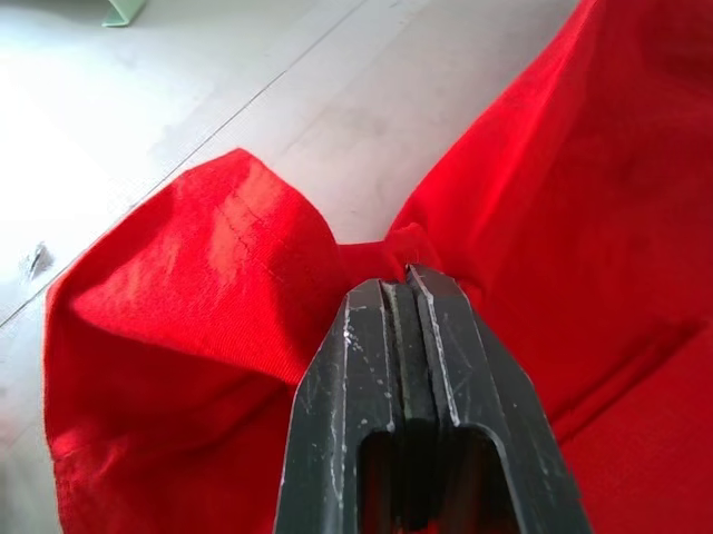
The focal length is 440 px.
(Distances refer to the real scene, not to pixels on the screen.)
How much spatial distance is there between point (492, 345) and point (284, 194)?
59mm

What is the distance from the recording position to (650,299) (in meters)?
0.145

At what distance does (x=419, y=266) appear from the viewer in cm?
8.9

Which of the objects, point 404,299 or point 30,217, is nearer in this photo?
point 404,299

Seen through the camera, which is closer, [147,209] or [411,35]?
[147,209]

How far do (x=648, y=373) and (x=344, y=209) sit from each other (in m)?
0.125

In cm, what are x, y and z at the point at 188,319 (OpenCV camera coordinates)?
(-3.5, 1.1, 9.2)

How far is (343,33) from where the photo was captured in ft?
0.863

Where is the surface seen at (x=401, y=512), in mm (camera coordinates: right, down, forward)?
(6, 34, 60)

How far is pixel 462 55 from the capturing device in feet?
0.808

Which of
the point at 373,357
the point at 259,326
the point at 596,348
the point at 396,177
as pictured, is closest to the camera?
the point at 373,357

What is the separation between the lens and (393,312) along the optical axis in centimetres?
7.3

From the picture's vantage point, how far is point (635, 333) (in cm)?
14.1

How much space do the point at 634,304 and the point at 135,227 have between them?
15.4 centimetres

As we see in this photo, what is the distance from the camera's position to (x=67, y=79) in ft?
0.829

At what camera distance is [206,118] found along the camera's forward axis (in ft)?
0.756

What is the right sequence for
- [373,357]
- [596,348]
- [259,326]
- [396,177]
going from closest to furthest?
[373,357] < [259,326] < [596,348] < [396,177]

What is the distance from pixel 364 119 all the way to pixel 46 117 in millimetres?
175

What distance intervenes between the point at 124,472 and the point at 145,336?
0.130 feet

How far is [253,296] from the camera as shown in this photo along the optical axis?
0.089 m

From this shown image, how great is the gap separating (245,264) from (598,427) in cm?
11.2

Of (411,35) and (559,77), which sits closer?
(559,77)

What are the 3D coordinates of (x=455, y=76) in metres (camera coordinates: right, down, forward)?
(0.053, -0.103, 0.237)
